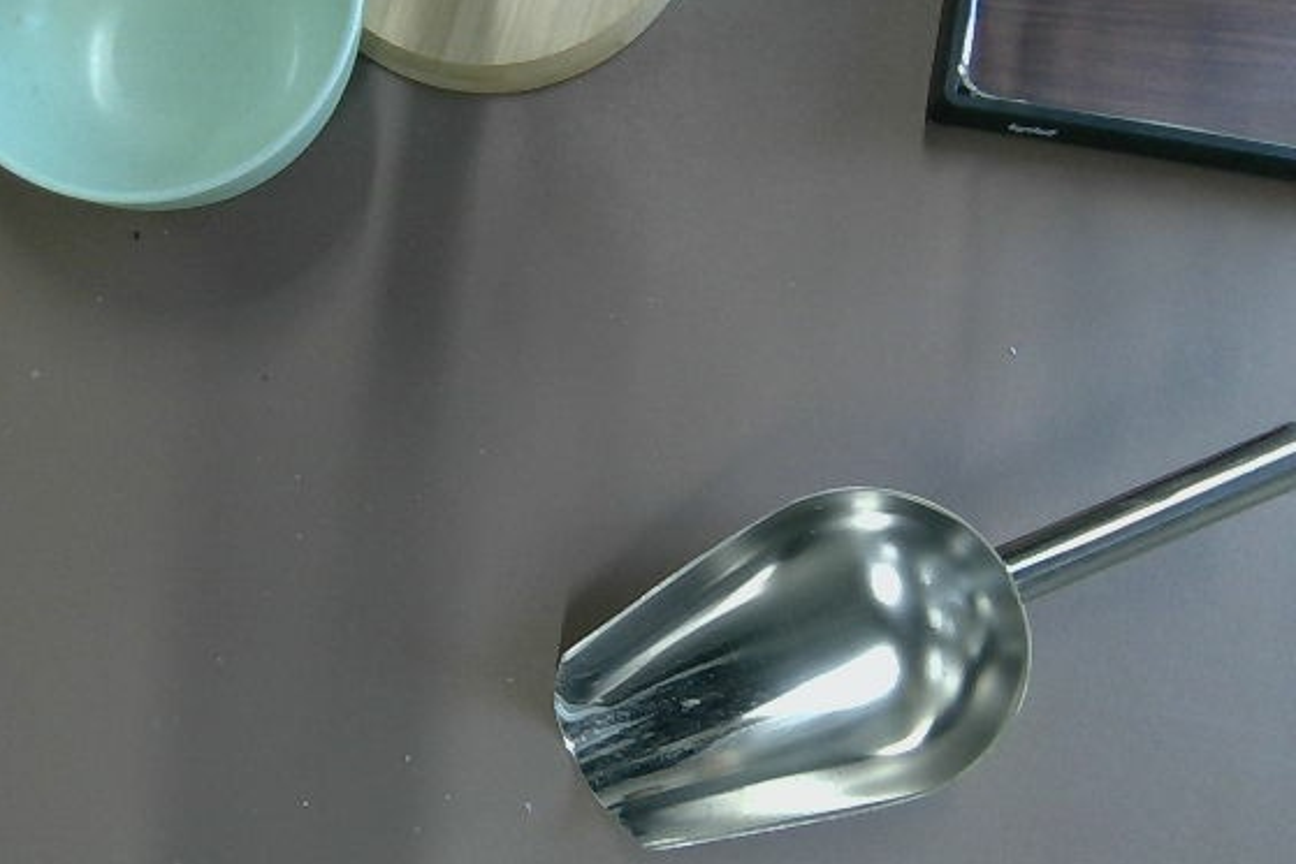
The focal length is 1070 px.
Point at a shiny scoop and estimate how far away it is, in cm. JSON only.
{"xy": [798, 663], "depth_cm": 34.1}
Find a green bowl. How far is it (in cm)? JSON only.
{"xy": [140, 61], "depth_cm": 36.0}
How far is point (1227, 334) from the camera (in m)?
0.36
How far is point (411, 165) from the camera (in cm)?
36.5
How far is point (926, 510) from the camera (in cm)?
31.7
